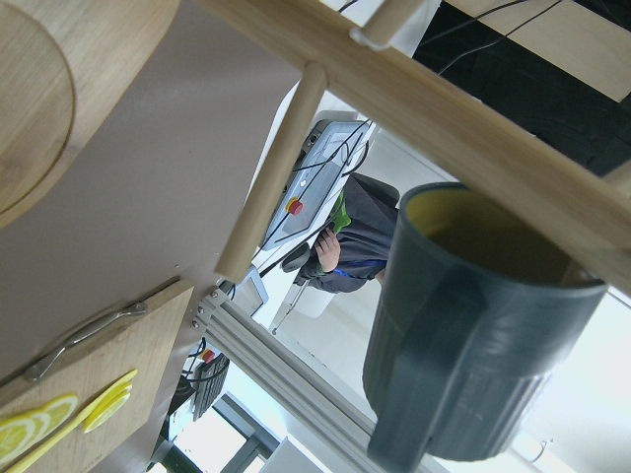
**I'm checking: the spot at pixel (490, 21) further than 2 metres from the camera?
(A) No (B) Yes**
(A) No

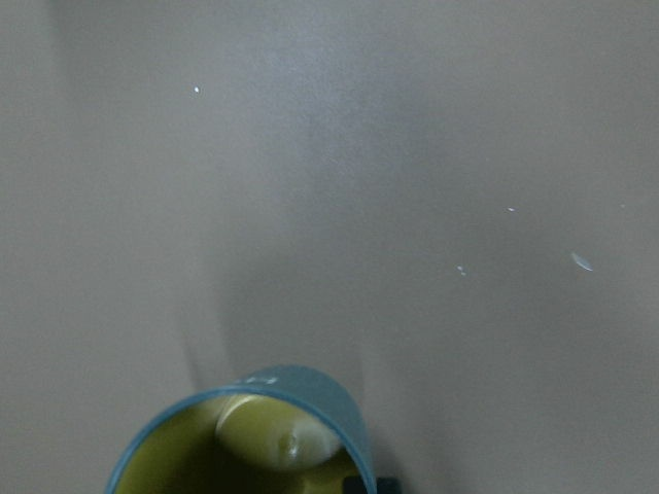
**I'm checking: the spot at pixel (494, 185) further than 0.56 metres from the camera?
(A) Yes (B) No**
(B) No

